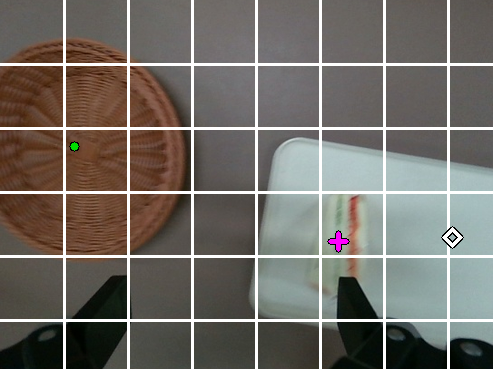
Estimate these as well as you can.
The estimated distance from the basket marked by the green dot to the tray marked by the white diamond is 55 cm.
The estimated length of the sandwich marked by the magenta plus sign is 15 cm.
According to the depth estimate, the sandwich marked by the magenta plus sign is 47 cm from the camera.
